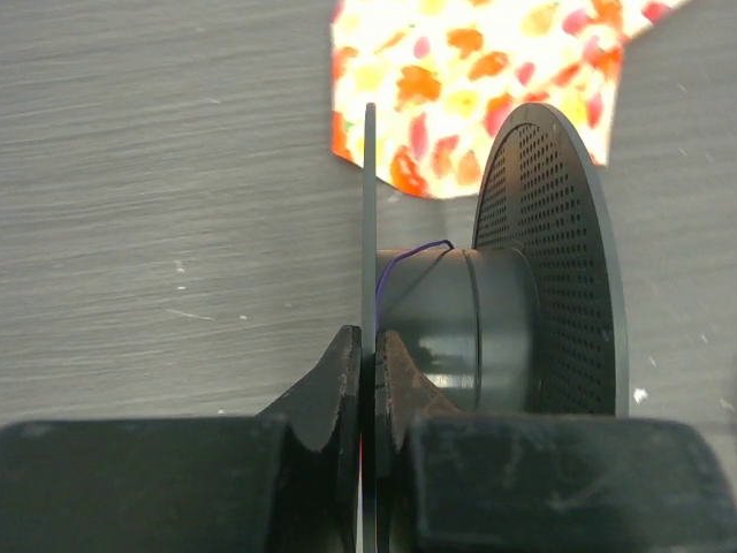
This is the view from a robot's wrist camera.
Input: Which is the far one, point [265, 264] or the black spool seen at [462, 328]? Tell me briefly.
Output: Comparing the black spool seen at [462, 328] and point [265, 264], the more distant object is point [265, 264].
Input: How much is the distance from the black spool seen at [462, 328] to point [661, 279]? Tell me briefly.
Output: The black spool seen at [462, 328] and point [661, 279] sit about 11.3 inches from each other.
Input: distance from camera to point [661, 279]? Tell me briefly.
Output: Point [661, 279] is at a depth of 15.2 inches.
Input: Which is nearer to us in this shot, point [603, 205] or point [248, 91]? Tell me briefly.
Output: Of point [603, 205] and point [248, 91], nearest the camera position is point [603, 205].
Input: What's the as-the-crow-flies distance from point [271, 198] to point [248, 91]? Tell me briefly.
Output: Straight-line distance, point [271, 198] to point [248, 91]: 3.9 inches.
